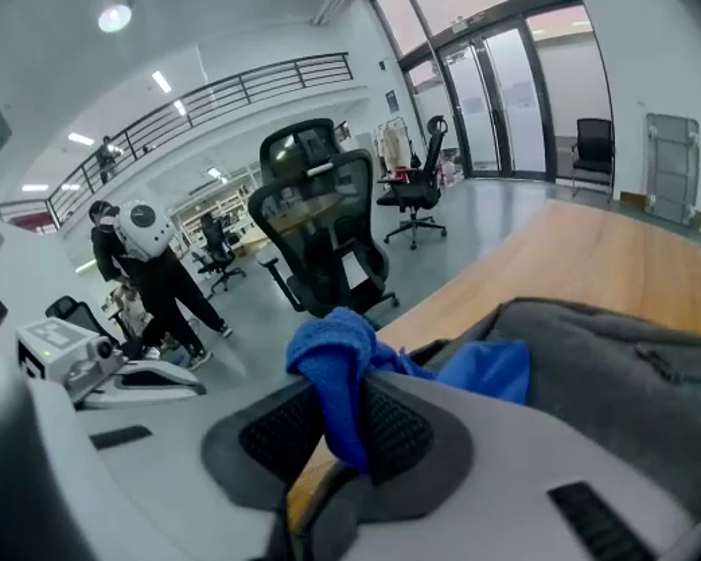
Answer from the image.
Say which is nearer to the lens: pixel [433, 241] or pixel [388, 323].
Answer:
Going with pixel [388, 323].
Of pixel [198, 115] and pixel [323, 412], which sits deeper in the scene?
Answer:
Pixel [198, 115], by depth.
If you measured straight from pixel [389, 304] to pixel [487, 163] with a ruler, what would you get? Give it in meters.
Answer:
Estimated: 3.55 m.
Tell me how far into the scene pixel [487, 163] sits, measured from the camera. Give it in meters.
Answer:
That's 3.01 m.
How much further from the lens than pixel [389, 304] is pixel [444, 168]? Give it in meters.
Answer:
Estimated 1.92 m.
